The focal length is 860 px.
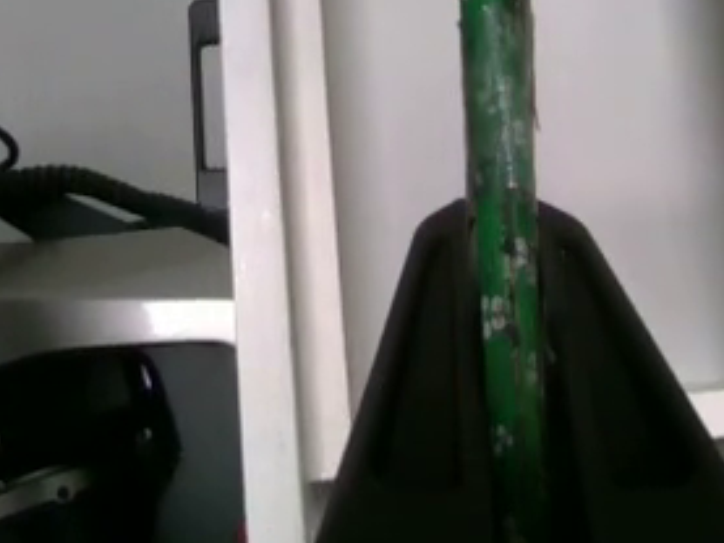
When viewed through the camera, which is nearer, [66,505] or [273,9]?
[273,9]

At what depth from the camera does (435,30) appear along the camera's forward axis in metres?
0.47

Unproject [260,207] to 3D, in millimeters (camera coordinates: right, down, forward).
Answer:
(-33, -21, 282)

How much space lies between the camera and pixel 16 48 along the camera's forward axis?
32.47 inches

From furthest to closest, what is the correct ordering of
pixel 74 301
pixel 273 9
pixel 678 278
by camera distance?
pixel 74 301 → pixel 678 278 → pixel 273 9

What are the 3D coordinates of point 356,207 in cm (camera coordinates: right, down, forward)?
(-0.2, -3.4, 45.9)

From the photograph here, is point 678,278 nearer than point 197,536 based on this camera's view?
Yes

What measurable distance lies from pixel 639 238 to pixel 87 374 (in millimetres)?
377

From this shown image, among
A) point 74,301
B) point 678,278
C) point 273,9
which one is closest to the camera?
point 273,9

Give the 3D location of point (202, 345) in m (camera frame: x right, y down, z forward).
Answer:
(-0.106, 0.050, 0.586)

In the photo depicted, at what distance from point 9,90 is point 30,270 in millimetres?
304

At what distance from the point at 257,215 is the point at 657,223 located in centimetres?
26.0

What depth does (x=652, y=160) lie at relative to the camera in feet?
1.50

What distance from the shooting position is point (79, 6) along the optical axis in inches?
32.63

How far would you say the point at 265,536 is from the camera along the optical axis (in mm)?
266

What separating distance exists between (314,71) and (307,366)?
0.11 m

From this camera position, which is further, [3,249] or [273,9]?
[3,249]

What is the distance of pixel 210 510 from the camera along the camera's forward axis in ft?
1.89

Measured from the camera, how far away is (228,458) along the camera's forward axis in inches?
22.57

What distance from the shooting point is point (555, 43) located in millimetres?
469

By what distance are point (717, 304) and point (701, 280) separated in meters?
0.01

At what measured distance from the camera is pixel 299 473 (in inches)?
10.62
